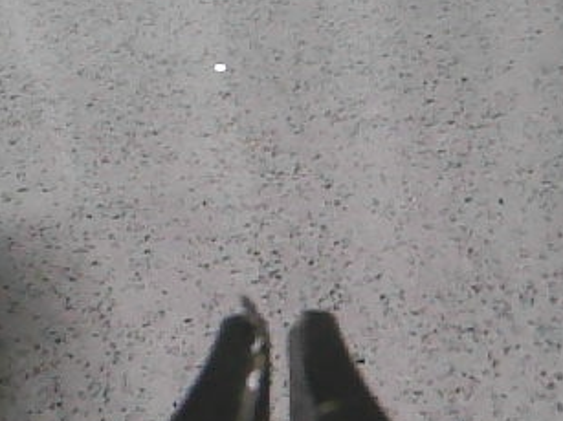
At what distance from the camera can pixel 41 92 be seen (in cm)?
41.9

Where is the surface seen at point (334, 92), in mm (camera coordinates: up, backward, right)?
(51, -386, 23)

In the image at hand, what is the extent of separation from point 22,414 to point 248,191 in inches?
4.55

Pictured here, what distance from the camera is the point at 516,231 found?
31.0 centimetres

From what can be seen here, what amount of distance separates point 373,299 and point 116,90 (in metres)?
0.178

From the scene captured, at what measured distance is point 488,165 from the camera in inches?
13.25

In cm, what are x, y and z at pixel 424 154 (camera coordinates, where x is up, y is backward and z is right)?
(2.2, -34.6, 5.5)

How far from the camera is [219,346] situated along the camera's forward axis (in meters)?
0.105

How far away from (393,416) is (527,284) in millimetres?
65

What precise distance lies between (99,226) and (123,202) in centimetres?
1.4

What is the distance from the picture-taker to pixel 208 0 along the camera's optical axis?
0.464 meters

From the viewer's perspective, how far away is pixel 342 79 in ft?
1.286

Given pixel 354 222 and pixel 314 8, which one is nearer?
pixel 354 222

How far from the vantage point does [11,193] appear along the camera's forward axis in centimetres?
36.4

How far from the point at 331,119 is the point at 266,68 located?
0.052 m

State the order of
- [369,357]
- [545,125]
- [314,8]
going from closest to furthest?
[369,357] → [545,125] → [314,8]

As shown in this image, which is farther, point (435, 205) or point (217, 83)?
point (217, 83)

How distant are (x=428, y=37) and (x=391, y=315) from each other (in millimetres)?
166

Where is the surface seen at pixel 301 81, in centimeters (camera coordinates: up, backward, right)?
(5.7, -39.5, 0.9)

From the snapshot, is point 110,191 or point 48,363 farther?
point 110,191

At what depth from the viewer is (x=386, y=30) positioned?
418mm

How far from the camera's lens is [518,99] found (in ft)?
1.191

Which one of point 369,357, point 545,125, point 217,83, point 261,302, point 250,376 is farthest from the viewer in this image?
point 217,83
